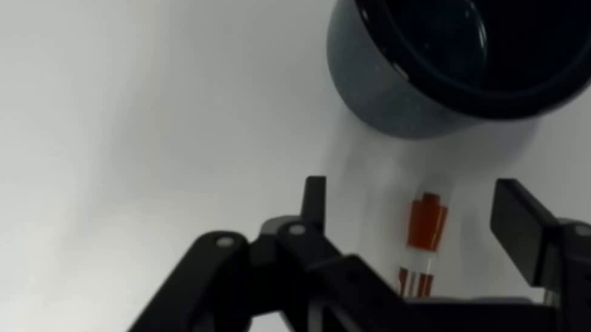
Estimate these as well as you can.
Range to the spot at pixel [75, 26], in m? Reply in plain English.
Answer:
The spot at pixel [75, 26] sits about 0.222 m away.
Along the viewing direction, how far away is the spot at pixel [106, 131], in m? Reply in plain English.
Answer:
About 0.220 m from the camera.
Find the depth of the spot at pixel [324, 95]. Give it in m. Reply in plain English.
Answer:
It's 0.230 m away.
What distance separates the spot at pixel [122, 94] from the camera, in m? Reply in plain English.
Answer:
0.222 m, roughly.
Quick one: depth of the spot at pixel [190, 206], in m? Reply in plain English.
Answer:
Looks like 0.221 m.
What distance is the spot at pixel [35, 283] from the camera at, in m? Reply in plain English.
Answer:
It's roughly 0.213 m from the lens.
what is distance of the spot at pixel [402, 127] to the camera
Give it in m. Reply in plain English.
Answer:
The spot at pixel [402, 127] sits about 0.201 m away.
